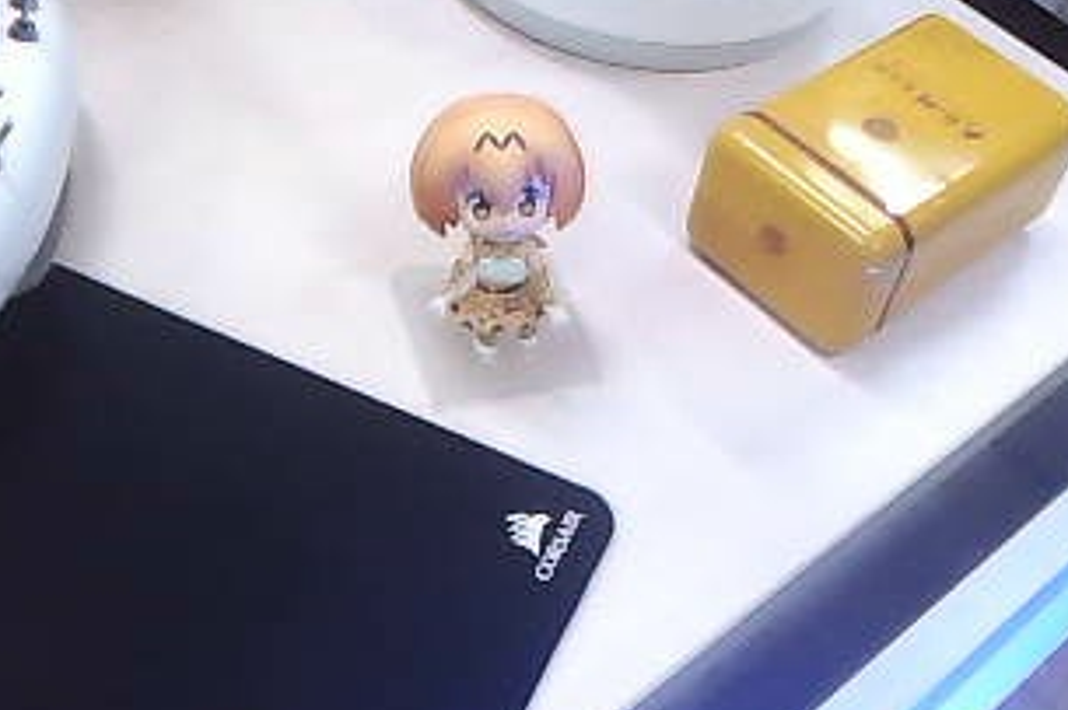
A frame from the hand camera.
Input: How much length does the yellow box have? A rough figure will do.
Output: 144 mm.
Input: Is the yellow box's width bigger than 58 mm? Yes or no?
Output: Yes.
Input: Between the small figurine near (x=498, y=173) and the yellow box, which is at greater depth?
Output: The yellow box.
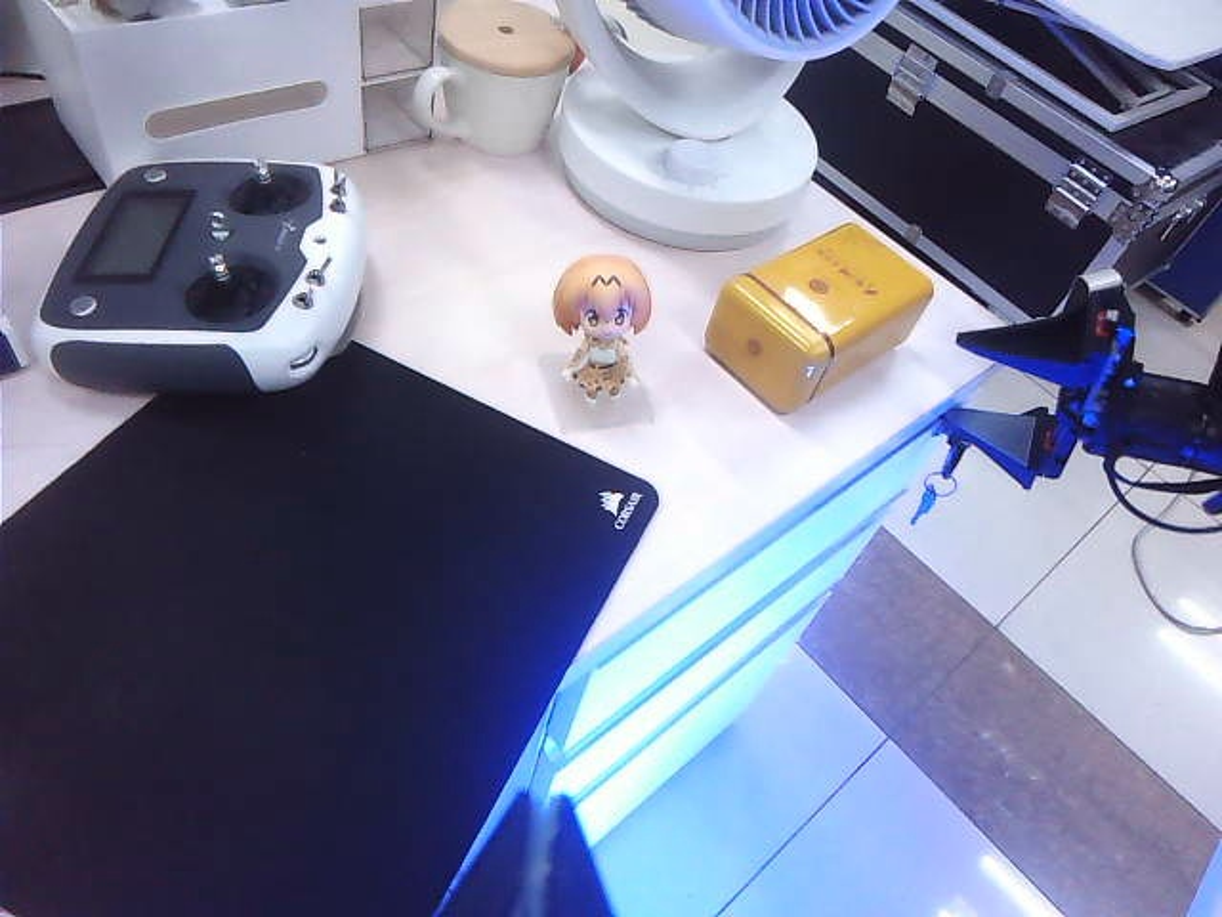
Input: How much length does the yellow-orange tin have? A rough figure will do.
Output: 144 mm.
Input: Is the yellow-orange tin's width bigger than 40 mm? Yes or no?
Output: Yes.
